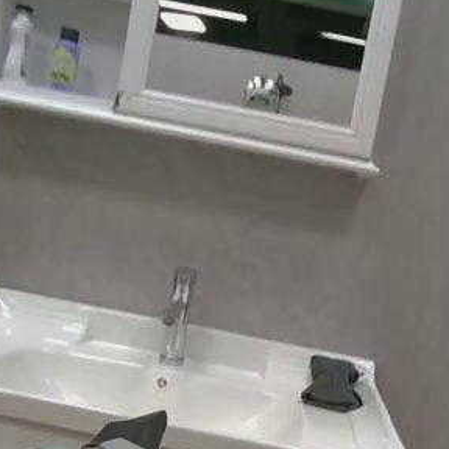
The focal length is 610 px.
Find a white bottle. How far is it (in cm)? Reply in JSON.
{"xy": [14, 69], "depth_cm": 105.5}
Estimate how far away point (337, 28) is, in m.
1.032
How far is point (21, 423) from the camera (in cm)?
76.4
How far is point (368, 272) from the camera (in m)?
1.130
